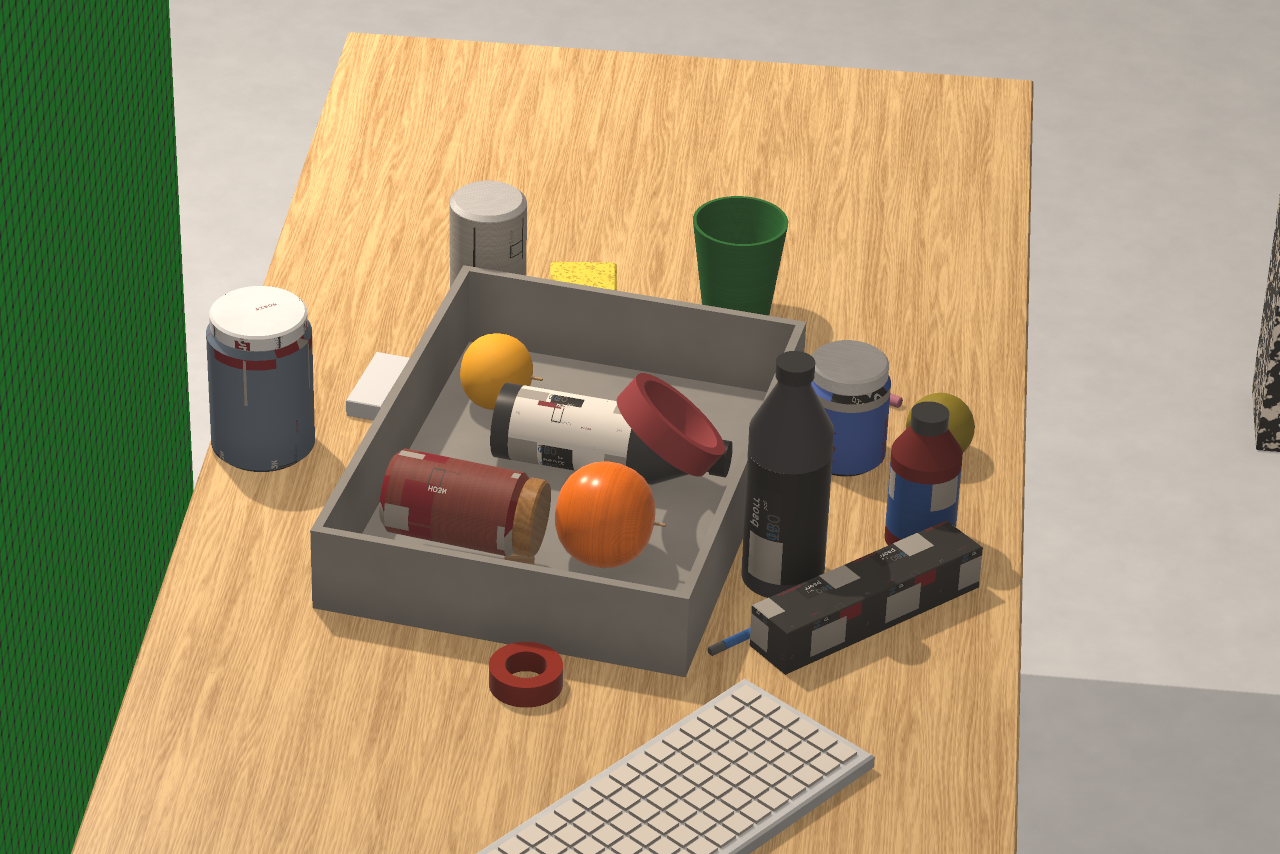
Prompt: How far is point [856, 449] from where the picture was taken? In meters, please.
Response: 3.05 metres

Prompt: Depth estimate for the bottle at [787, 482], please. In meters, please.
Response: 2.87 metres

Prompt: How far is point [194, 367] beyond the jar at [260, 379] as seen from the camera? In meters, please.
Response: 1.51 metres

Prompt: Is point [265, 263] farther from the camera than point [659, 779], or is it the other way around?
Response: point [265, 263]

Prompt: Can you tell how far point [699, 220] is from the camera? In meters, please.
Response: 3.23 metres

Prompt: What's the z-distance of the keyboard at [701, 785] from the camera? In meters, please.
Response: 2.72 metres

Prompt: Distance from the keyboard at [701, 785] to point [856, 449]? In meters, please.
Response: 0.43 metres

